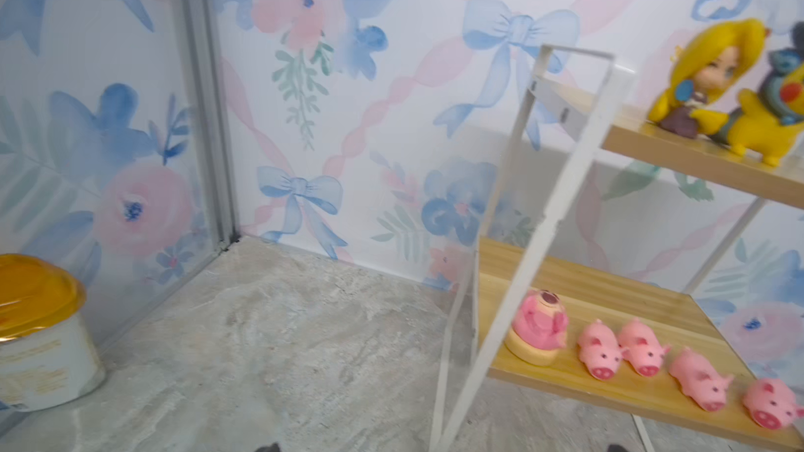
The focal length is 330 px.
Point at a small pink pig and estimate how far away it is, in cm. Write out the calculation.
Pixel: (769, 399)
Opposite edges: (755, 421), (791, 389)
Span in pixels = sqrt((791 - 755)^2 + (421 - 389)^2) = 48 px
Actual span: about 4.2 cm
Depth = focal length * actual span / span in pixels = 330 * 4.2 / 48 = 28.9 cm
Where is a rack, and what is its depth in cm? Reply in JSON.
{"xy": [598, 295], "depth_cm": 37.7}
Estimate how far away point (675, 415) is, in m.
0.264
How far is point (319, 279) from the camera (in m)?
0.524
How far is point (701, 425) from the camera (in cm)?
26.6
